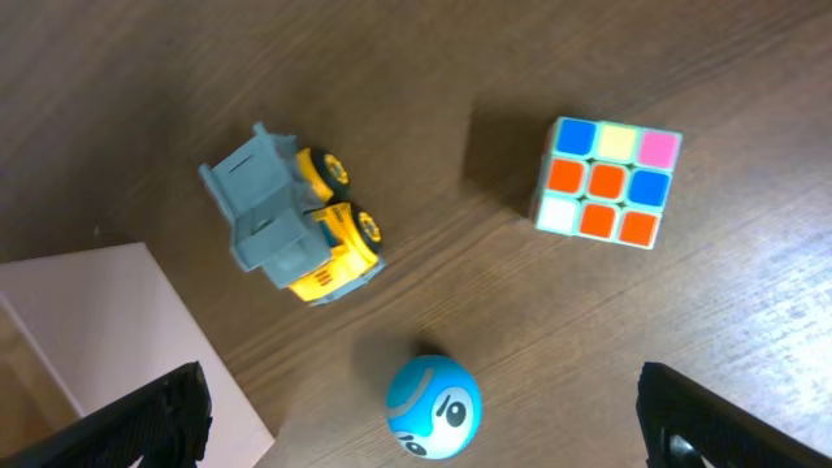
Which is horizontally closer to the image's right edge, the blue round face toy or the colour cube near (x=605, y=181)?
the colour cube
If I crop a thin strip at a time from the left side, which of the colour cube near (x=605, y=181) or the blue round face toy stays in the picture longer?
the colour cube
